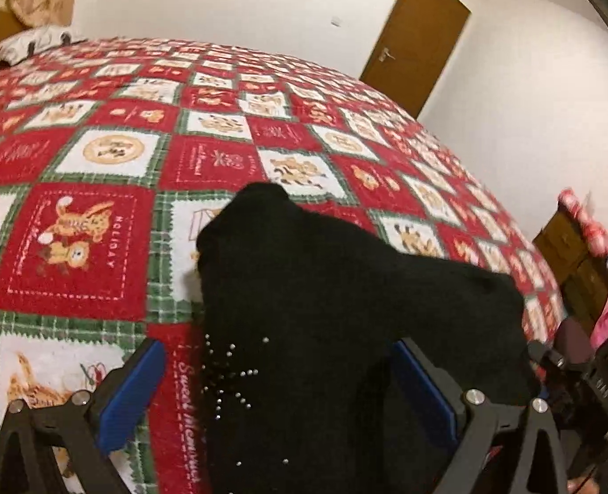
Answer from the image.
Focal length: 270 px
* **the black pants seen at (329, 314) distance from viewpoint:** 11 cm
* **range to the spot at pixel (248, 422):** 8 cm
